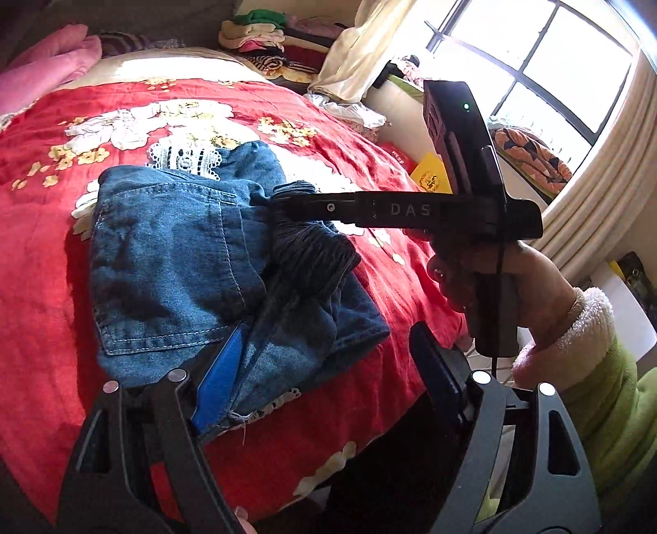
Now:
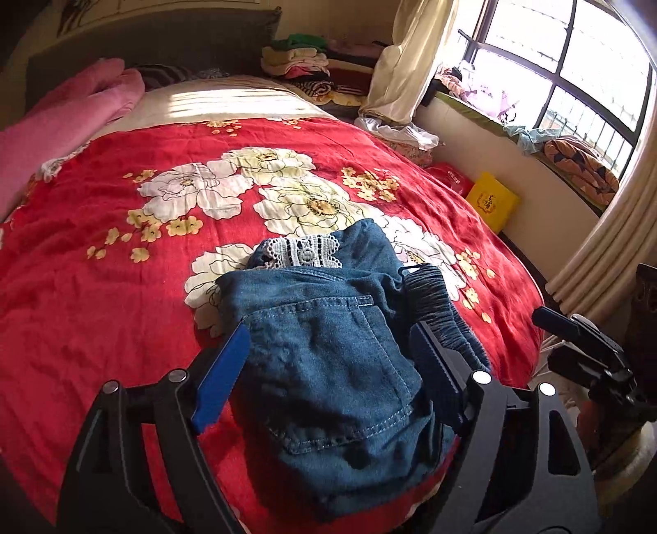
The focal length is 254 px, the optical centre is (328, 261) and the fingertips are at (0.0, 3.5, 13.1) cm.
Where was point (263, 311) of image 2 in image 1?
[122, 193]
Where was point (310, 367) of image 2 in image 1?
[143, 244]
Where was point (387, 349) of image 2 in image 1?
[232, 252]
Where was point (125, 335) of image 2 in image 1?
[18, 245]
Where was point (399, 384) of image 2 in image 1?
[230, 289]
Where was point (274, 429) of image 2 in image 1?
[99, 324]
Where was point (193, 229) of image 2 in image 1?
[99, 158]
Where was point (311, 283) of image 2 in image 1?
[179, 179]
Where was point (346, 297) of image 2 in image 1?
[210, 188]
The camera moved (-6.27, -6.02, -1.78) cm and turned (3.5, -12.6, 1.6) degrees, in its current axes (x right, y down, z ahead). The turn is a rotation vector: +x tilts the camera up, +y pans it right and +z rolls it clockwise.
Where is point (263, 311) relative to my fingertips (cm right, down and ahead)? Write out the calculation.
Same point in image 1: (122, 193)
Lens distortion: too large to triangulate
Depth by eye: about 16.5 cm
Right of the camera: about -4.3 cm
Down from the camera: about 3.4 cm
Offset = (right, down, depth) - fingertips = (-4.3, 3.4, 16.5) - (0.0, 3.5, 13.1) = (-4.3, -0.1, 3.4) cm
Would the fingertips close on that exact spot? no
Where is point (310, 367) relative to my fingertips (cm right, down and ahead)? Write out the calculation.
Same point in image 1: (143, 244)
Lens distortion: too large to triangulate
Depth by eye: about 14.4 cm
Right of the camera: about -1.1 cm
Down from the camera: about 6.4 cm
Offset = (right, down, depth) - fingertips = (-1.1, 6.4, 14.4) - (0.0, 3.5, 13.1) = (-1.1, 2.9, 1.3) cm
Would the fingertips close on that exact spot? no
